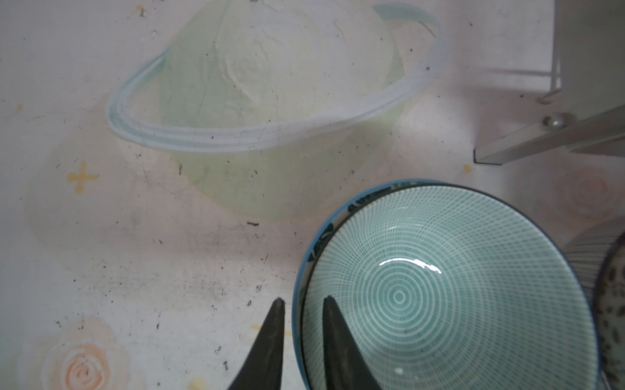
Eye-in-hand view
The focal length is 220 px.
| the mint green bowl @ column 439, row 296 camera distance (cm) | 12.1 |
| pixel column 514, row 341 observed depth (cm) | 9.9 |
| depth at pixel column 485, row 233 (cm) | 10.2 |
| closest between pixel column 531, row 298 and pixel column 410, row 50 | pixel column 531, row 298 |
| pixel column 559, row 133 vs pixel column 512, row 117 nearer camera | pixel column 559, row 133 |
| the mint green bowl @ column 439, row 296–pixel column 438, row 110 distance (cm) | 12.6 |
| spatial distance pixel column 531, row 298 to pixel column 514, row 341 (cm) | 2.0 |
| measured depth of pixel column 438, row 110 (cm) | 16.9 |
